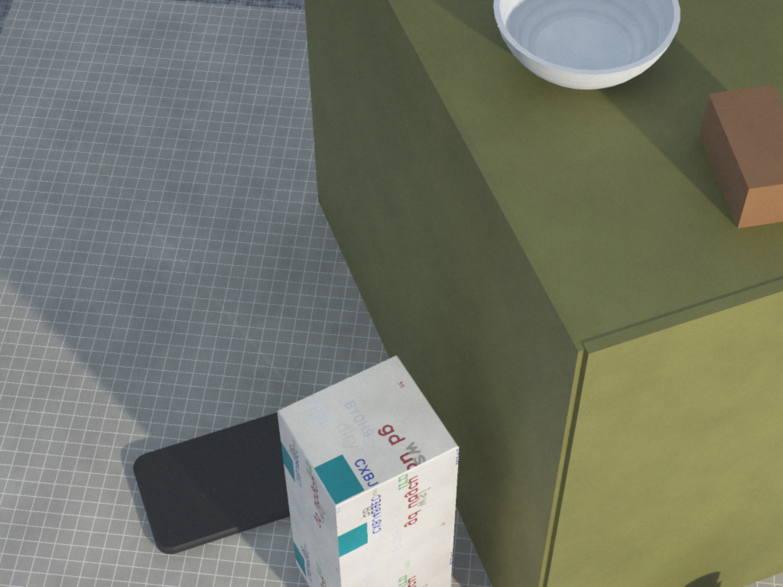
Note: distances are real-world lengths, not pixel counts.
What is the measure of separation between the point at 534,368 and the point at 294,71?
1.877 ft

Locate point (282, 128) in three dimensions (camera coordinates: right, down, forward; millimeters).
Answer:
(-87, -131, 1210)

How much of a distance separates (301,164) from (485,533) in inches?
14.57

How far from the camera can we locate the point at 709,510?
0.85 meters

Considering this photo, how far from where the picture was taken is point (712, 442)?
78.4cm

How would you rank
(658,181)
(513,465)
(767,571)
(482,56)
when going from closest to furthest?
1. (658,181)
2. (482,56)
3. (513,465)
4. (767,571)

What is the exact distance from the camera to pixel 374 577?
88.8 centimetres

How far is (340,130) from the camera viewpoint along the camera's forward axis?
101.1 centimetres

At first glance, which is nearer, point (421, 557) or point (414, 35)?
point (414, 35)

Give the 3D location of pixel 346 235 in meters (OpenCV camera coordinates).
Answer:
(-0.033, -0.042, 1.100)

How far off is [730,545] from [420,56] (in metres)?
0.36

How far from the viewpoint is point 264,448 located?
102.7cm

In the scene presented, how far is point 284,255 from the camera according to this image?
1134 millimetres

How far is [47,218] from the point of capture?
1157 mm

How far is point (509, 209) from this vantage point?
71.5 cm

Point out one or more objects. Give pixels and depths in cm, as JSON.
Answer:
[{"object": "bowl", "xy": [587, 37], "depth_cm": 77.6}]

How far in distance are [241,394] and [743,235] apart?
18.01 inches

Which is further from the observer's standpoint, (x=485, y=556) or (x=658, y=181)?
(x=485, y=556)
